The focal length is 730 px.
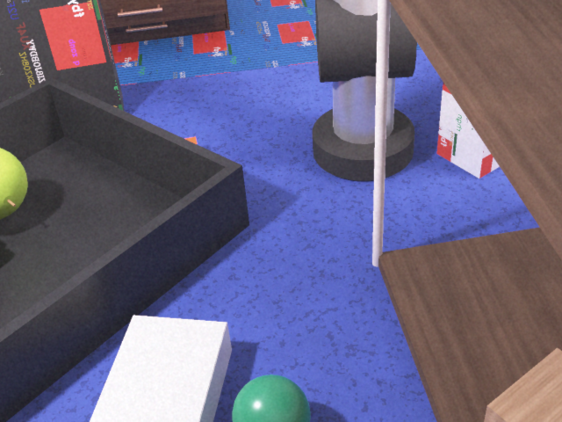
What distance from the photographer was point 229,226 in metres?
0.710

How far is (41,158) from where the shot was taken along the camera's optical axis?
84.7 cm

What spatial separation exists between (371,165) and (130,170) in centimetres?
26.9

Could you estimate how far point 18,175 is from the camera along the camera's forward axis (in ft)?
2.324

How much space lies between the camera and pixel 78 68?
33.38 inches

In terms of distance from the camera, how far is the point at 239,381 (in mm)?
589

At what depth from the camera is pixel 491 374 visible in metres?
0.561

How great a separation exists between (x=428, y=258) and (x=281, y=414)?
9.07 inches

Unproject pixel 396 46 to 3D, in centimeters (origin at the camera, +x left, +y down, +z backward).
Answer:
(-10.9, -15.6, -69.1)

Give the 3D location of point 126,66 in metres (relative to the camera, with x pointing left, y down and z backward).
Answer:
(0.481, -0.451, -2.281)

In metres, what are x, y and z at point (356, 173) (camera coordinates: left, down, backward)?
(-0.080, -0.039, -0.769)

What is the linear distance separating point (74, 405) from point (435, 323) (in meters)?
0.300

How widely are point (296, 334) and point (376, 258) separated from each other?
10.9cm

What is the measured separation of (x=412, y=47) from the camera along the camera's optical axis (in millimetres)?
691

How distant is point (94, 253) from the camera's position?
0.715 meters

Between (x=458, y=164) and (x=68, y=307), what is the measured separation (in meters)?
0.434

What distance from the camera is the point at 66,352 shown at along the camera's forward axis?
0.598 metres

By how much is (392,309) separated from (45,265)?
0.334 metres
